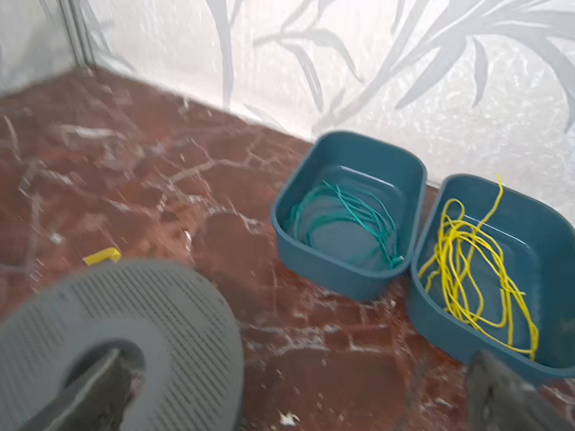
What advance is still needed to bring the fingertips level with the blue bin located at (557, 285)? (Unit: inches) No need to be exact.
Around 9 in forward.
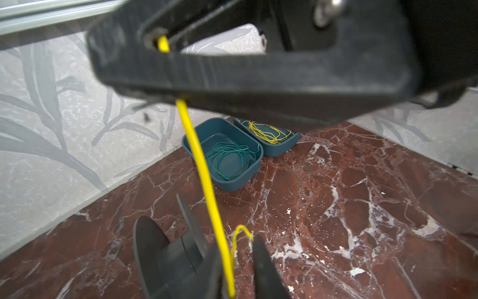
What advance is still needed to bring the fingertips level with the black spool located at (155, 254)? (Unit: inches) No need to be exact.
Around 4 in forward.
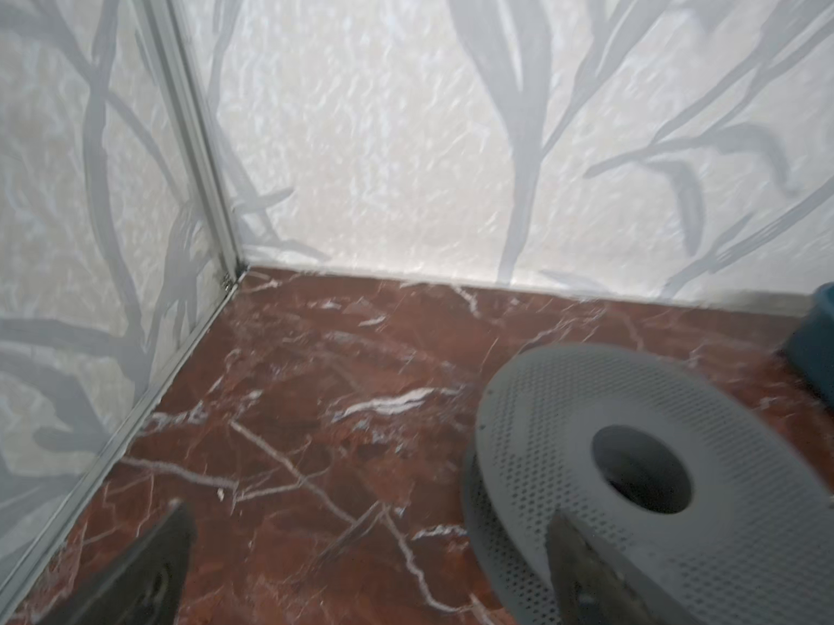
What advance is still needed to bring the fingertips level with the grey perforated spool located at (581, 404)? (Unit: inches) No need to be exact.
Around 6 in forward.
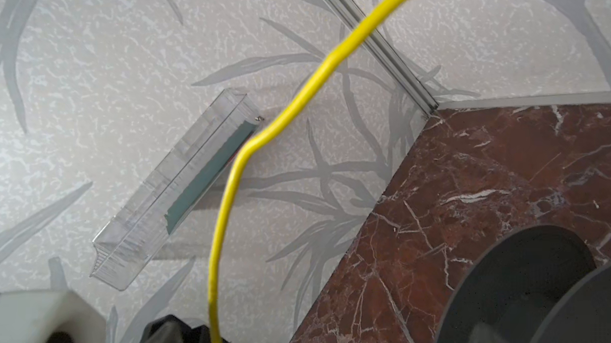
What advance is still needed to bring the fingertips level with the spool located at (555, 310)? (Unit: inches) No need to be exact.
Around 3 in forward.
